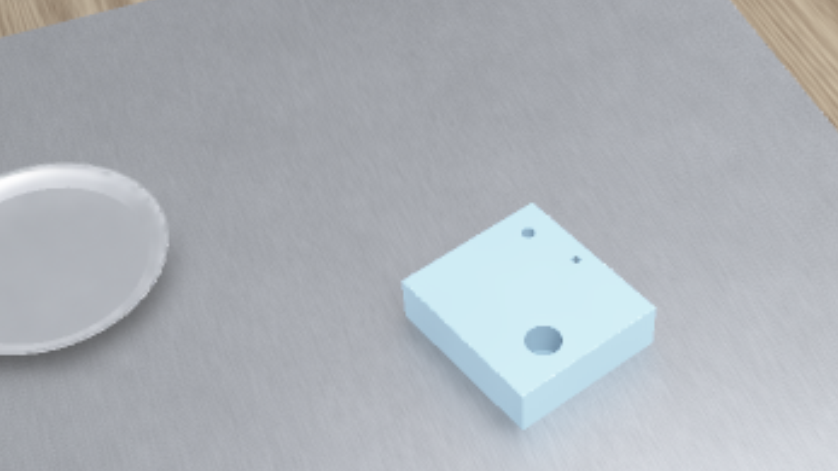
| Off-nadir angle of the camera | 43 deg |
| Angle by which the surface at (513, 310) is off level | 0 deg |
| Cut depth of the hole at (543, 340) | 0.021 m |
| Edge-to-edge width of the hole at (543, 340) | 0.020 m |
